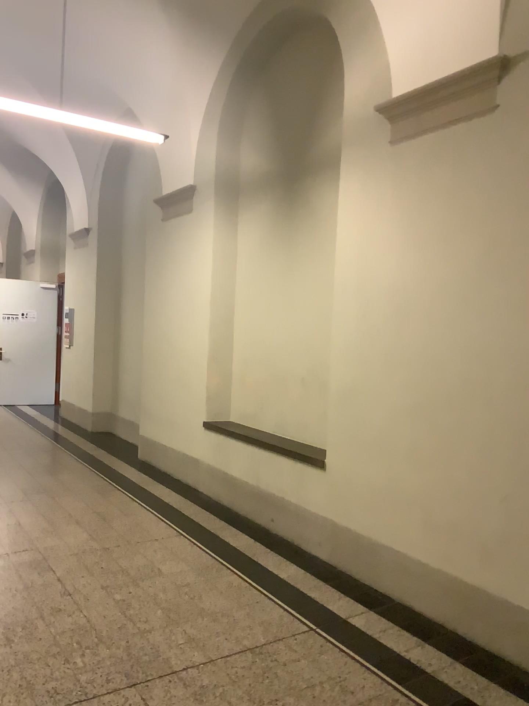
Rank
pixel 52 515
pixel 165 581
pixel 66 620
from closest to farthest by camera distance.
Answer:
1. pixel 66 620
2. pixel 165 581
3. pixel 52 515

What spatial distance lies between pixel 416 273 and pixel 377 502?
4.78 ft

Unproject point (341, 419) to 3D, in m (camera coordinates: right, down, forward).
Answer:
(0.54, 0.51, 4.01)

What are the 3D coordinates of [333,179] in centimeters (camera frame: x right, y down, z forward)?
(55, -130, 459)

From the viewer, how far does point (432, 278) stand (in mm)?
3389

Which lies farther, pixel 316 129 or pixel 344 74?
pixel 316 129

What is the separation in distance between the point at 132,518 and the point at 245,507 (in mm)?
943

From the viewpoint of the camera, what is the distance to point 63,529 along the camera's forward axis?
14.4 ft

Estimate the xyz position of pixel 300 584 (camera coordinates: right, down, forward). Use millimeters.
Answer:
(231, 1497, 3654)

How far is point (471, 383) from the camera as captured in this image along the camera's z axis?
316 centimetres

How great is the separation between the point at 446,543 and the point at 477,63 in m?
2.64

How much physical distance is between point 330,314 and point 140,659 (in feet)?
8.27

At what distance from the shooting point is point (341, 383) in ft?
13.2

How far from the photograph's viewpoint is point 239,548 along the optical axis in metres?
4.18

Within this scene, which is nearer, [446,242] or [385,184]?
[446,242]

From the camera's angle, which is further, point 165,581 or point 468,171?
point 165,581

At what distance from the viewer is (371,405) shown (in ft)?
12.4

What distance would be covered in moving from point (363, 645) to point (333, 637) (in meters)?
0.16

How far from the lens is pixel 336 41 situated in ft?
14.5

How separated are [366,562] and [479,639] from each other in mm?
854

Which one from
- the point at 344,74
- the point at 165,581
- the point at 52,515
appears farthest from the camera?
the point at 52,515

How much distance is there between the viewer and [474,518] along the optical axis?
311 centimetres

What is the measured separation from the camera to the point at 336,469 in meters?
4.06
